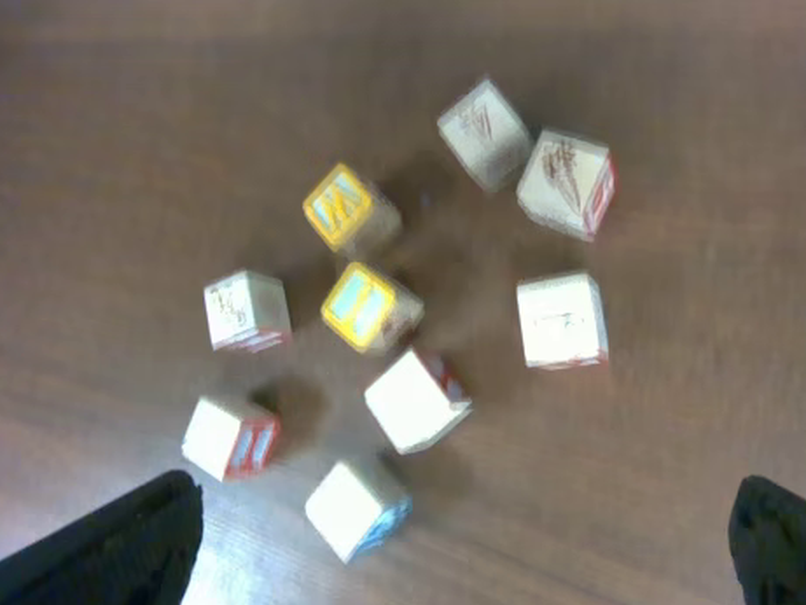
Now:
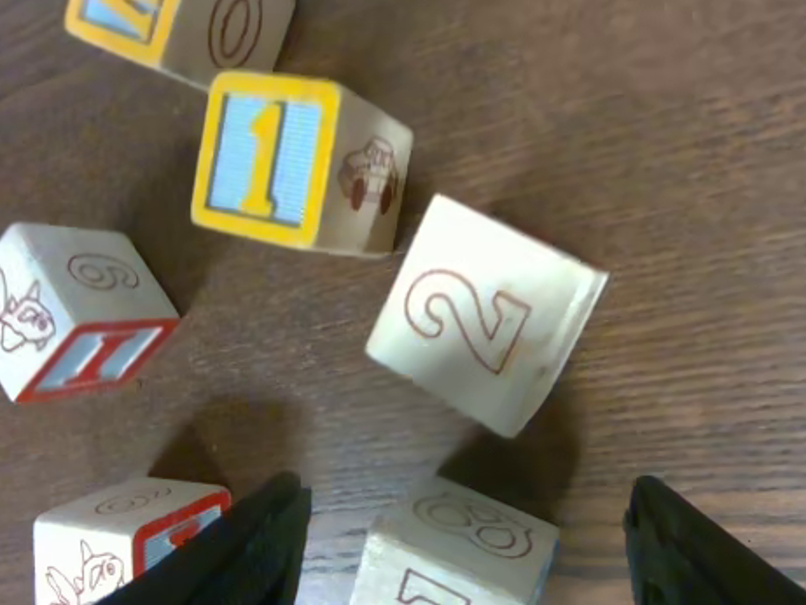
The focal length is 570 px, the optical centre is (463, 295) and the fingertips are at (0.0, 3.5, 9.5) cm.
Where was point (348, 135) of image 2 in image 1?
[393, 307]
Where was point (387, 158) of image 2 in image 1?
[405, 317]
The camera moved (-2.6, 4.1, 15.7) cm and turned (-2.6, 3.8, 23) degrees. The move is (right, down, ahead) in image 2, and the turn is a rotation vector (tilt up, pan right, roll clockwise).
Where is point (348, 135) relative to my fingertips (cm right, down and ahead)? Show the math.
Match in image 1: (393, 307)
Lens distortion: small
With the camera's turn undone = (393, 307) rotated by (2.6, -3.8, -23) degrees = (361, 316)
Parallax in y = 316 - 135 = 181 px
Pixels from centre = 316 - 295 = 21 px
Depth = (focal length * move down - pixels from centre * move ahead) / parallax = (570 * 4.1 - 21 * 15.7) / 181 = (2337 - 329.7) / 181 = 2007.3 / 181 = 11.1 cm
Right of the camera = (x - centre x) * depth / focal length = (348 - 463) * 11.1 / 570 = -2.2 cm
Down from the camera = (y - centre y) * depth / focal length = (135 - 295) * 11.1 / 570 = -3.1 cm
From the fingertips = (right, down, depth) - fingertips = (-2.2, -3.1, 11.1) - (0.0, 3.5, 9.5) = (-2.2, -6.6, 1.6) cm
Between the fingers? no
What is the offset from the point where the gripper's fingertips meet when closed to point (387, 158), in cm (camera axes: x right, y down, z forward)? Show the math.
Match in image 1: (405, 317)
Lens distortion: small
With the camera's turn undone = (405, 317) rotated by (2.6, -3.8, -23) degrees = (376, 320)
Parallax in y = 320 - 158 = 162 px
Pixels from centre = 320 - 295 = 25 px
Depth = (focal length * move down - pixels from centre * move ahead) / parallax = (570 * 4.1 - 25 * 15.7) / 162 = (2337 - 392.5) / 162 = 1944.5 / 162 = 12.0 cm
Right of the camera = (x - centre x) * depth / focal length = (387 - 463) * 12.0 / 570 = -1.6 cm
Down from the camera = (y - centre y) * depth / focal length = (158 - 295) * 12.0 / 570 = -2.9 cm
From the fingertips = (right, down, depth) - fingertips = (-1.6, -2.9, 12.0) - (0.0, 3.5, 9.5) = (-1.6, -6.4, 2.5) cm
Between the fingers? no
